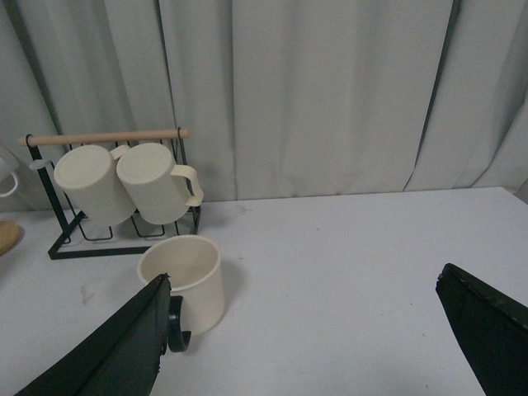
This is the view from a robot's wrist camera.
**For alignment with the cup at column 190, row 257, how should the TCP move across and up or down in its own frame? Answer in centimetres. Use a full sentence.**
In the tool frame, pointing the fingers straight at the cup at column 190, row 257 calls for a shift of 10.7 centimetres to the left and 21.0 centimetres down.

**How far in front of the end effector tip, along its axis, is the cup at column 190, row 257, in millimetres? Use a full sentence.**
Depth-wise, along the approach, the cup at column 190, row 257 lies in front of the fingers by 261 millimetres.

